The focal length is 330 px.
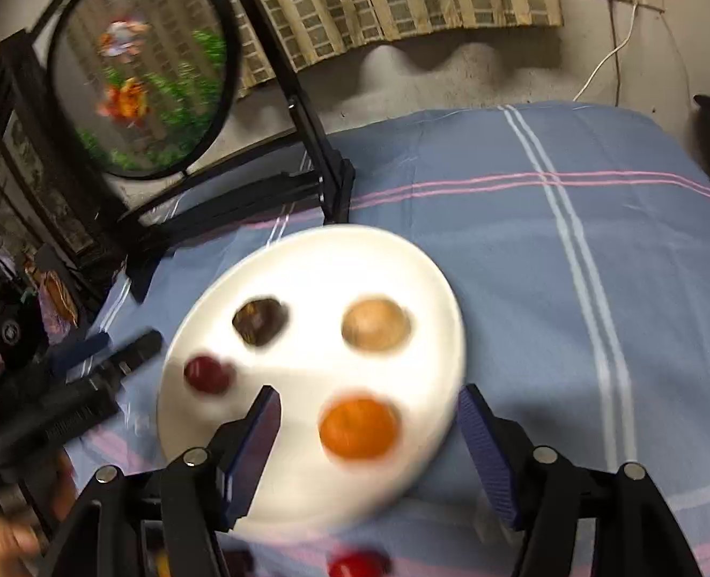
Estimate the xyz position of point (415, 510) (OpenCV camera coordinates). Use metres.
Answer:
(0.033, 0.126, 0.154)

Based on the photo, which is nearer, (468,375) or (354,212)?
(468,375)

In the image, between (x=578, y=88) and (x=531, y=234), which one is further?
(x=578, y=88)

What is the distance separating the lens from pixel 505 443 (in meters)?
0.076

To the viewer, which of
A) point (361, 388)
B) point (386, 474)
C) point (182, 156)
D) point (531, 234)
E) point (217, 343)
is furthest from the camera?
point (182, 156)

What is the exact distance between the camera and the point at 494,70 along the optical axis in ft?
2.265

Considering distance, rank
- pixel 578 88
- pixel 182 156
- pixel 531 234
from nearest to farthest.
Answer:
pixel 531 234
pixel 182 156
pixel 578 88

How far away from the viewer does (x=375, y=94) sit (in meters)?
0.835

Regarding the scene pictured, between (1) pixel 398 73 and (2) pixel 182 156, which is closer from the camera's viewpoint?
(2) pixel 182 156

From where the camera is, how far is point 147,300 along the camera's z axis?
1.361 ft

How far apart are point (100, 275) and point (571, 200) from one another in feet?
6.332

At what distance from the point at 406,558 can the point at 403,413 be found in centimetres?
9.1

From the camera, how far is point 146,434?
0.251m

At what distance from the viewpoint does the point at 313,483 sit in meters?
0.181

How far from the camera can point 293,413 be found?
22.1 centimetres

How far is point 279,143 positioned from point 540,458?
0.342m

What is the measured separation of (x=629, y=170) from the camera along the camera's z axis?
22.8 centimetres

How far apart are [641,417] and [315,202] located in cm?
38.8

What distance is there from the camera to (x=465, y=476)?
15.6cm

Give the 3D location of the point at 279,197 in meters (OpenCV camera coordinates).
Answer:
(-0.089, -0.106, 0.368)

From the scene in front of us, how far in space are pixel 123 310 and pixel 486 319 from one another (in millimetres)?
499

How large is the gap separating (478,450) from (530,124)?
1.268 feet

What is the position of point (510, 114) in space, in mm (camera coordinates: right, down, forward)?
(199, -231, 352)
